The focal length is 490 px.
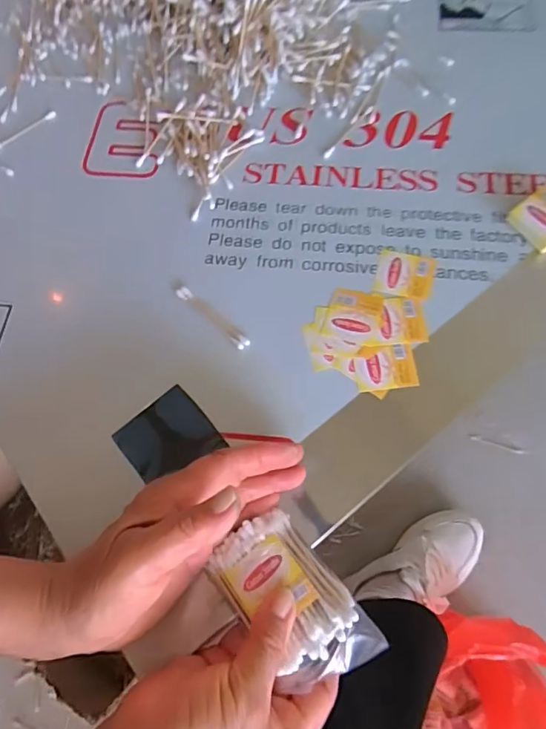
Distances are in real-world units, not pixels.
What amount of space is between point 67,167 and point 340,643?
0.445 metres

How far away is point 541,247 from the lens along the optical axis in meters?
0.386

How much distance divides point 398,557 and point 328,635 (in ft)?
1.376

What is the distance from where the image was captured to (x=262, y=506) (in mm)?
313

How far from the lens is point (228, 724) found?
235 millimetres

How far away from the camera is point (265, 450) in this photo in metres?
0.291

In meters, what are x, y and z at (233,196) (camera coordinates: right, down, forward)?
(-0.034, -0.145, 0.427)

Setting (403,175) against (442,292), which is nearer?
(442,292)

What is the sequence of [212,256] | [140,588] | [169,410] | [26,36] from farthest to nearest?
1. [26,36]
2. [212,256]
3. [169,410]
4. [140,588]

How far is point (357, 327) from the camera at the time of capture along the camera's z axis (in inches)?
14.59

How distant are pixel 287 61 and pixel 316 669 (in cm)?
49.8

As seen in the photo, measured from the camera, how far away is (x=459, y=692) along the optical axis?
2.027 ft

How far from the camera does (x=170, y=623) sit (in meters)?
0.321

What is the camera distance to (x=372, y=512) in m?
0.738

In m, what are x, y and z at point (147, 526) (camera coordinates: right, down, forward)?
(-0.062, 0.080, 0.245)

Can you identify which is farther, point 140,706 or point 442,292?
point 442,292

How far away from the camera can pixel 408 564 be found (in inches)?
25.21

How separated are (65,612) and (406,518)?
0.599 metres

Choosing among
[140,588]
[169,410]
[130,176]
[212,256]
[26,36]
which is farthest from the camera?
[26,36]

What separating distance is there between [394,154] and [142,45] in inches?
11.06

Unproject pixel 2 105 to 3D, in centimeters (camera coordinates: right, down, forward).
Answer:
(-26.3, -25.1, 48.1)

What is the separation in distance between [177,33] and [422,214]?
29.2cm
